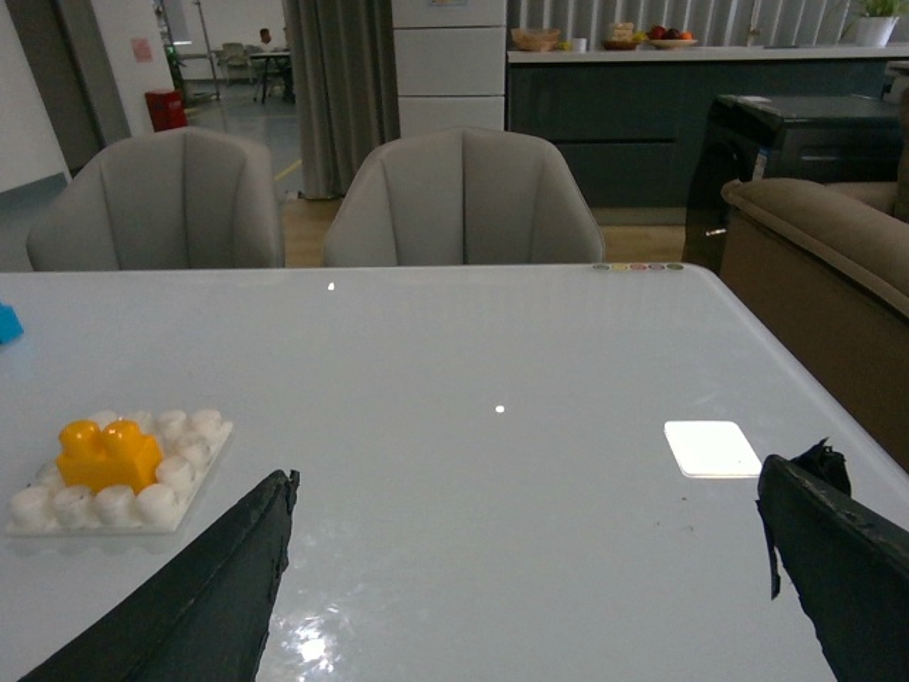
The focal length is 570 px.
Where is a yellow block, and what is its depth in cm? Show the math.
Position in the image: (118, 455)
Edge pixels: (109, 425), (109, 485)
Size in the image = 485 - 425 = 60 px
Real size ≈ 4.8 cm
Depth = focal length × real size / size in the image = 570 × 4.8 / 60 = 45.6 cm
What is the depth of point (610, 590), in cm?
38.2
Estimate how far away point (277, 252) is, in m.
0.955
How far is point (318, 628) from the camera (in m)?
0.360
